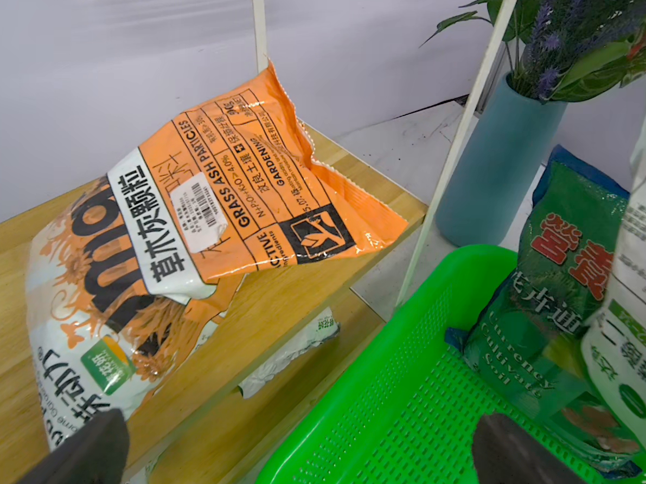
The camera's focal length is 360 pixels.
Measured from the camera, point (x=337, y=327) is 398 mm away.
Point (x=421, y=297) sits 367 mm from the camera.
The estimated distance from point (x=421, y=297) to point (x=459, y=220) is 189 mm.
Relative to the camera, point (x=459, y=220) sits at a depth of 512 mm.
Comparing point (x=523, y=30) and point (x=241, y=259), the more distant object is point (x=523, y=30).
The camera is separated from point (x=102, y=433) by 82 mm.
